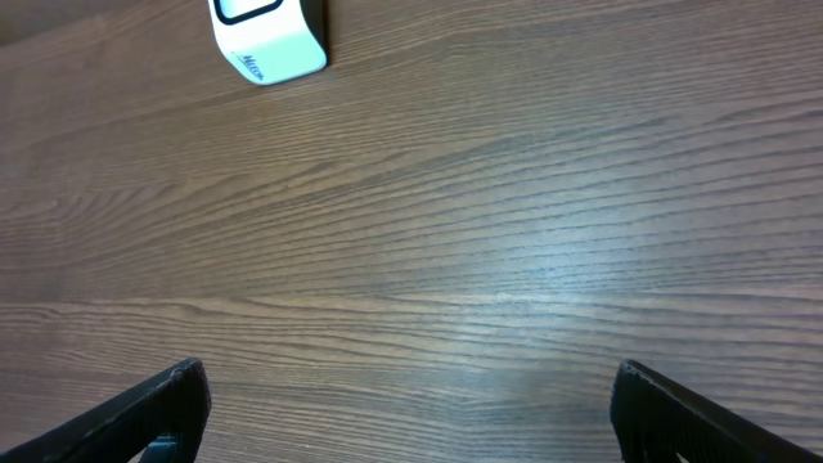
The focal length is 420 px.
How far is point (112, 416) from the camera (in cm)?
6.7
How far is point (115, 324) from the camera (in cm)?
42.2
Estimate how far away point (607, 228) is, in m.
0.29
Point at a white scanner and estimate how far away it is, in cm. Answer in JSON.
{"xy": [270, 36], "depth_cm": 35.5}
